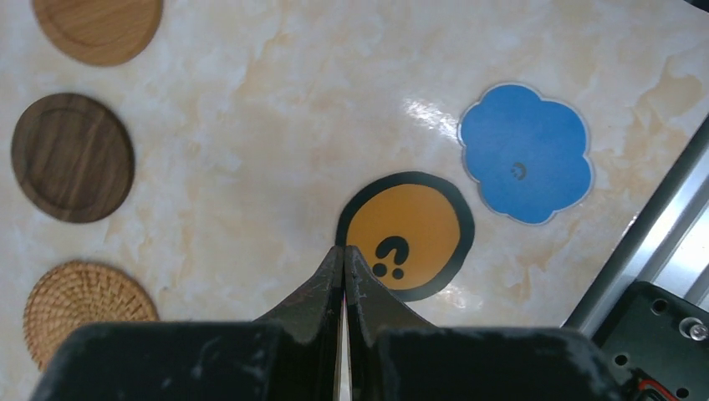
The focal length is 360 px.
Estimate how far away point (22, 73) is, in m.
0.251
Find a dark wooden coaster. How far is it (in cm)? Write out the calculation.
Pixel: (72, 150)
Edge pixels: (25, 110), (120, 205)
Span in the image = √((120 − 25)² + (205 − 110)²) = 134 px
True span ≈ 9.3 cm
Depth = focal length × true span / span in the image = 360 × 9.3 / 134 = 25.0 cm
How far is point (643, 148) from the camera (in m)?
0.213
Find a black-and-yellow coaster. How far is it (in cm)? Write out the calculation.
Pixel: (407, 223)
Edge pixels: (364, 188), (459, 269)
Span in the image = √((459 − 364)² + (269 − 188)²) = 125 px
True span ≈ 8.1 cm
Depth = focal length × true span / span in the image = 360 × 8.1 / 125 = 23.3 cm
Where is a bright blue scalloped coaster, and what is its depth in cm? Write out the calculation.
Pixel: (522, 134)
Edge pixels: (493, 87), (560, 210)
Span in the image = √((560 − 493)² + (210 − 87)²) = 140 px
True span ≈ 8.6 cm
Depth = focal length × true span / span in the image = 360 × 8.6 / 140 = 22.1 cm
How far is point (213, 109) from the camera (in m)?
0.239
